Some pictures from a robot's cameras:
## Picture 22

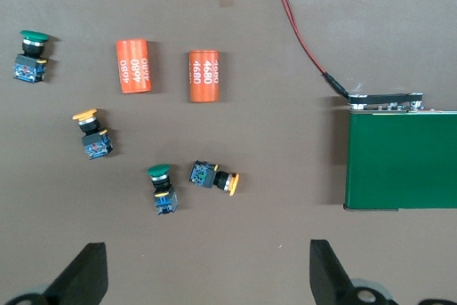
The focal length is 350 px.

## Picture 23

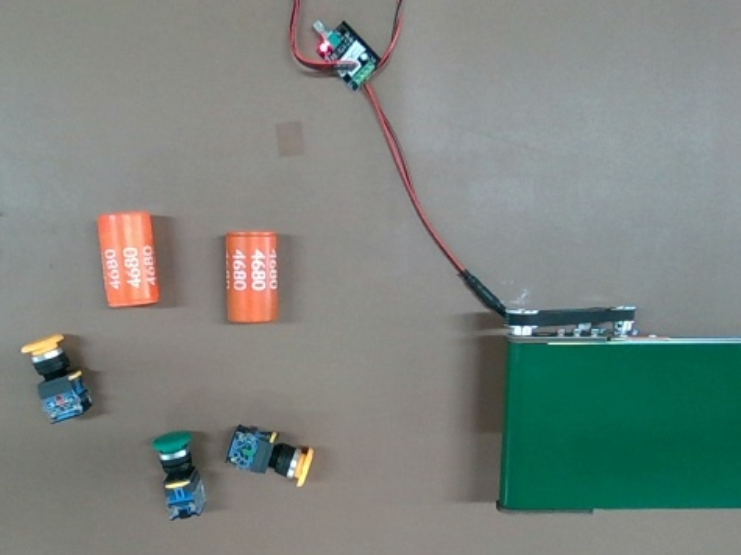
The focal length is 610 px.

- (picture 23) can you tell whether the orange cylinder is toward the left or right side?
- Left.
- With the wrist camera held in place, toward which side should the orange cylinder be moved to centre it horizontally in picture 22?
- Right.
